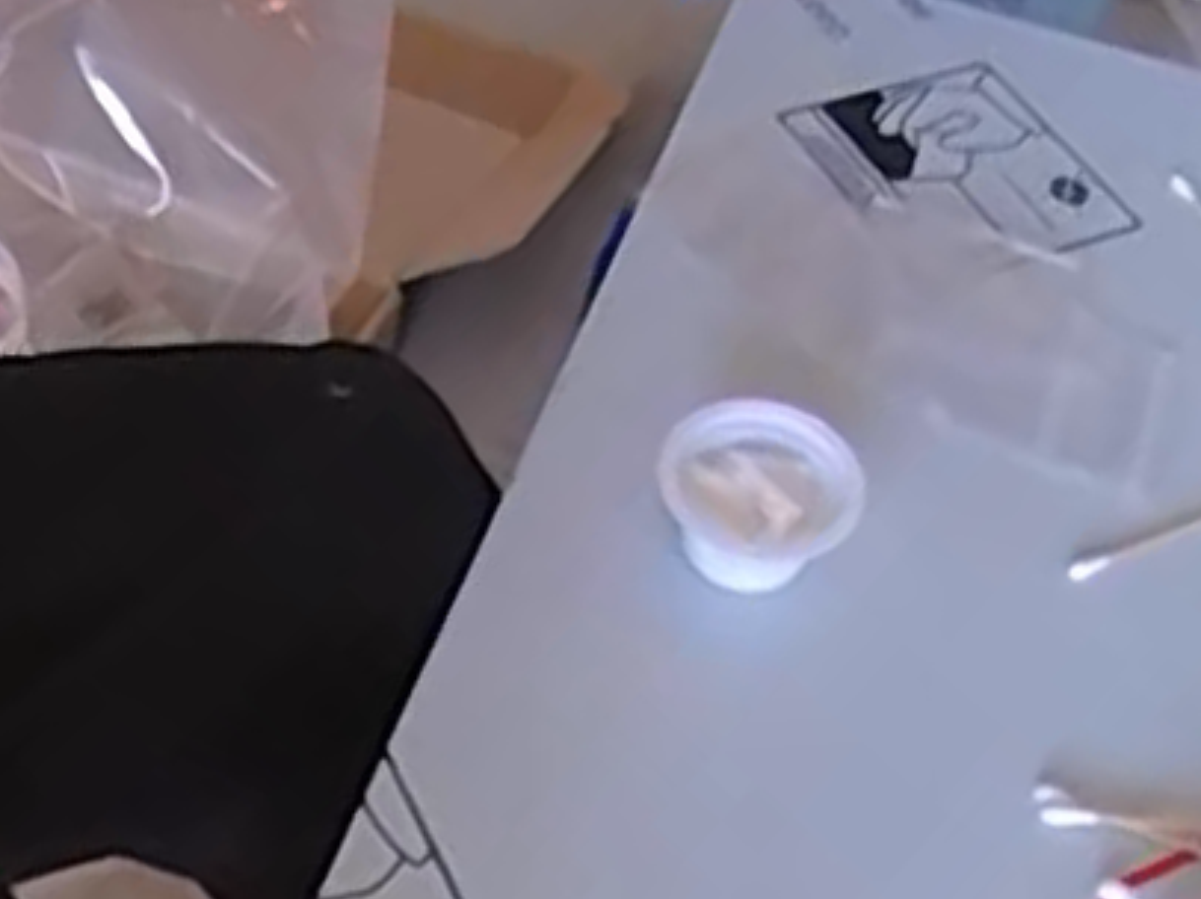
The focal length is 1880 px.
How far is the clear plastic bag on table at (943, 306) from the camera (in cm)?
59.7
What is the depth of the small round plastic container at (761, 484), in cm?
51.2
